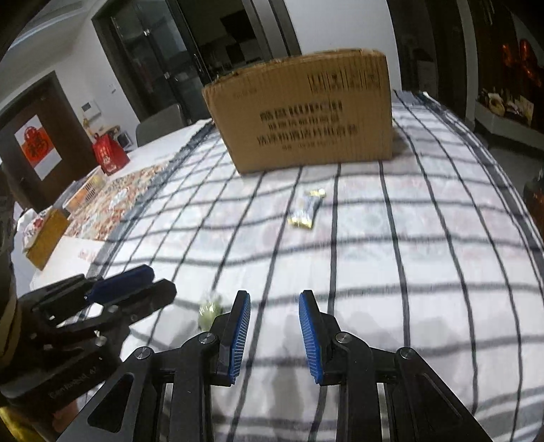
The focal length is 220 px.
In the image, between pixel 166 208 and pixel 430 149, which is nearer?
pixel 430 149

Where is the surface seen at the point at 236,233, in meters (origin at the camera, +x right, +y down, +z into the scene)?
(-0.041, 0.014, 0.254)

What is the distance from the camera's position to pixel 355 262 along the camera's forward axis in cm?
18.3

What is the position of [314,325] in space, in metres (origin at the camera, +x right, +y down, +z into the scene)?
(0.018, 0.044, 0.083)

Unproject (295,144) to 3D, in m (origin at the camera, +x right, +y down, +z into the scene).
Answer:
(0.031, -0.103, 0.282)

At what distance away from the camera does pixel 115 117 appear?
65.00 inches

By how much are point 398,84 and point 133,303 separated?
1.55 metres

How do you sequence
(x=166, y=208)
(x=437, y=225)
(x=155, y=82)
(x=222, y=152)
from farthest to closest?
(x=155, y=82) → (x=222, y=152) → (x=166, y=208) → (x=437, y=225)

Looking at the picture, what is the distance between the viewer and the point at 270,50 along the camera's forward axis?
1247 mm

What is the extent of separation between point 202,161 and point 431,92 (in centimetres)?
354.6

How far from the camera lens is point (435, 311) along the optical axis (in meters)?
0.13

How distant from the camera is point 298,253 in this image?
0.685ft

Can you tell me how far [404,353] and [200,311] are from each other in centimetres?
17.6

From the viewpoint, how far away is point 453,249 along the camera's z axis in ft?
0.50

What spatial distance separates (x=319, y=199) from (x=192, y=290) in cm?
17.4

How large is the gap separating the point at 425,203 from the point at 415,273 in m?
0.09

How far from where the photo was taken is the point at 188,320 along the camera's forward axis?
18.8 cm

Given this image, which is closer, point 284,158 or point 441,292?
point 441,292

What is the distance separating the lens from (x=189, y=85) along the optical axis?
57.42 inches

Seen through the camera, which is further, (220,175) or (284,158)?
(220,175)

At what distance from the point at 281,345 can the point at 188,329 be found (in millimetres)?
94

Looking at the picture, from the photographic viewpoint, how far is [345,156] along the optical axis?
0.28 meters

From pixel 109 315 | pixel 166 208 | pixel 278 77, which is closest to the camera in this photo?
pixel 109 315
